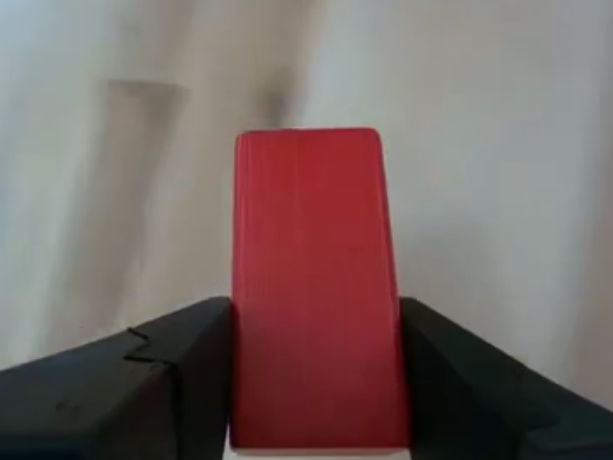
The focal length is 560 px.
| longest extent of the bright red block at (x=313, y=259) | 2.3 in |
